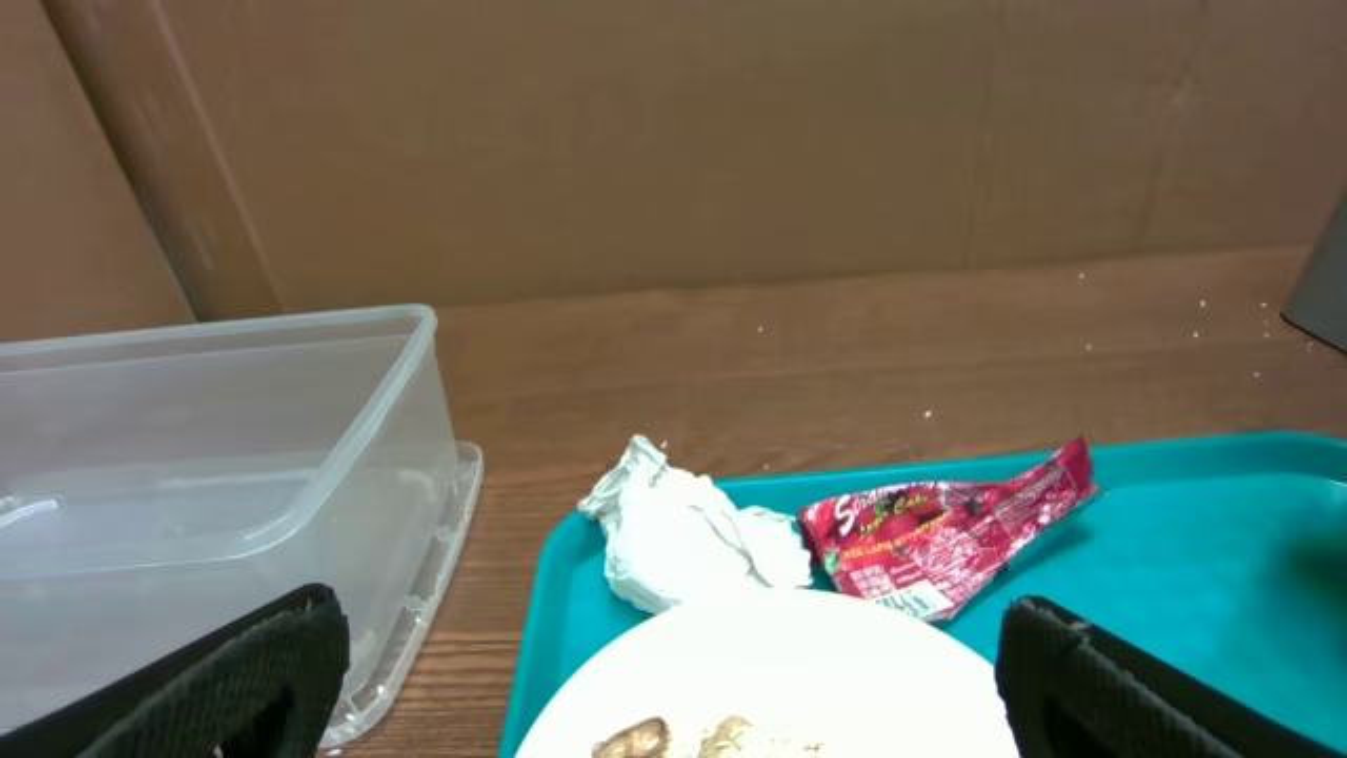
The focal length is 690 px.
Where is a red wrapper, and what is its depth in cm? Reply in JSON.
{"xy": [914, 544], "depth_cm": 30.2}
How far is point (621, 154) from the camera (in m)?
0.57
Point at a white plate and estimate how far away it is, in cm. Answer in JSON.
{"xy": [821, 664], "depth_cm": 25.5}
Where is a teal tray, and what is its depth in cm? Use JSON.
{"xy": [1194, 561], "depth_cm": 29.7}
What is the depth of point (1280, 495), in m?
0.32
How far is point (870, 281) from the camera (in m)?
0.59
